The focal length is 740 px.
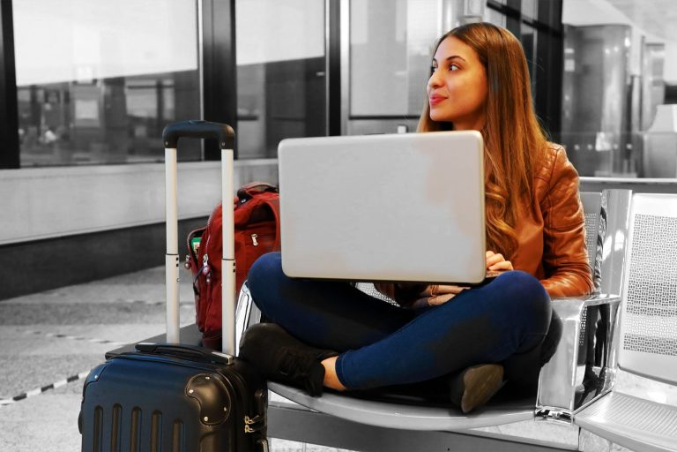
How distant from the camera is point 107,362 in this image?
1.24m

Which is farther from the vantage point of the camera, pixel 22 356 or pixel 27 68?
pixel 27 68

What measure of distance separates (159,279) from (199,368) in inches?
147

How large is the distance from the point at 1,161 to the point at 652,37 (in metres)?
5.33

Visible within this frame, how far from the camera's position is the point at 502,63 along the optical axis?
1421mm

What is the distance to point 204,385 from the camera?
116cm

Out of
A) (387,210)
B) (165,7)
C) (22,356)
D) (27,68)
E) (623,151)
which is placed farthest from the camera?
(623,151)

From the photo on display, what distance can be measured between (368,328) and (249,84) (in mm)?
5656

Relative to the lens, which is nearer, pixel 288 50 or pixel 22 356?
pixel 22 356

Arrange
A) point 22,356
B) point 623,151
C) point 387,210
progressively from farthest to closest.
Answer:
point 623,151 > point 22,356 > point 387,210

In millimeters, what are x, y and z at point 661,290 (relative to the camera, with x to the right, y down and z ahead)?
(631, 127, 1439)

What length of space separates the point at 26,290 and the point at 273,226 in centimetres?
291

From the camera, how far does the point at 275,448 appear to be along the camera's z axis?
200 cm

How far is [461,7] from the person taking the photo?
698cm

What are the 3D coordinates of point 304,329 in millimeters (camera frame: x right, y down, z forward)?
(-60, 183, 1300)

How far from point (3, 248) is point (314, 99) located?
4.08 m

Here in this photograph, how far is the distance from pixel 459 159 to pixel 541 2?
7249 millimetres

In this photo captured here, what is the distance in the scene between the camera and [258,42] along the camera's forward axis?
6.75 m

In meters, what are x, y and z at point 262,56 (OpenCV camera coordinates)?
(-0.71, -1.58, 6.86)

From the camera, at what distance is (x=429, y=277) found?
1.09 meters

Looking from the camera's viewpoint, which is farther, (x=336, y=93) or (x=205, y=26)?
(x=336, y=93)

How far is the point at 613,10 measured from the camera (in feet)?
22.4

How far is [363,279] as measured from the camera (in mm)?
1132
